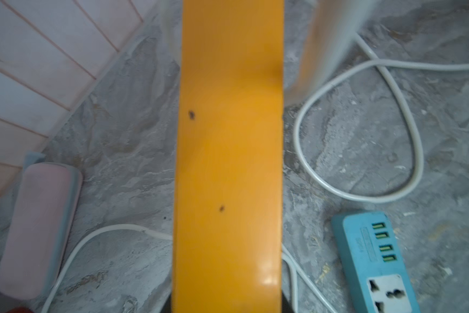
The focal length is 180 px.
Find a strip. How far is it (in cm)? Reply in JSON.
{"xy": [228, 168], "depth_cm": 5.6}
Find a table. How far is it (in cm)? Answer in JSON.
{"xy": [391, 146], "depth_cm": 23.9}
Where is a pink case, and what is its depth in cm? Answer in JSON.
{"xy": [37, 229], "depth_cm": 24.3}
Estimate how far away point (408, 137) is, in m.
0.24
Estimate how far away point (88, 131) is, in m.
0.31
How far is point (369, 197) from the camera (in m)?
0.23
